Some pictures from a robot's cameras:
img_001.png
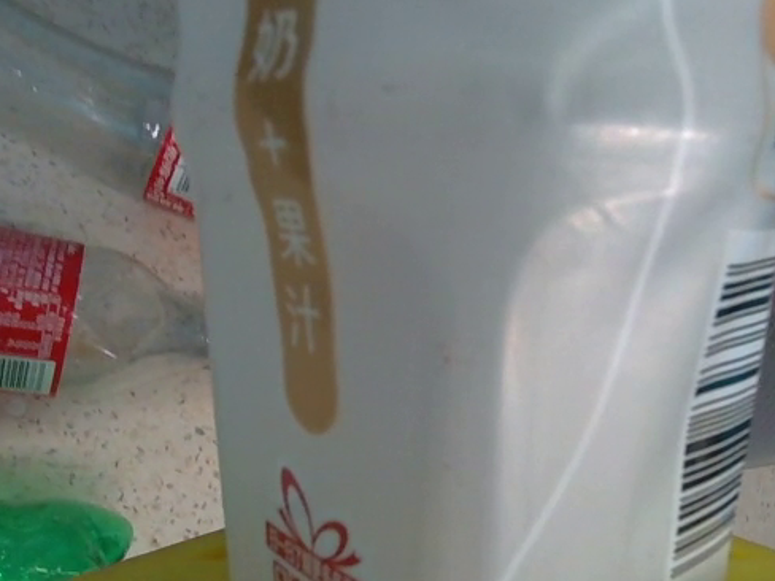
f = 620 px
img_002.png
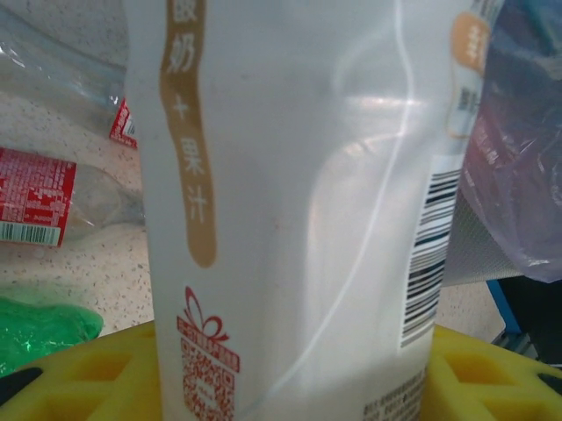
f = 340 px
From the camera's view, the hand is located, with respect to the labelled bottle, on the right.
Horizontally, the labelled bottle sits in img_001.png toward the left.
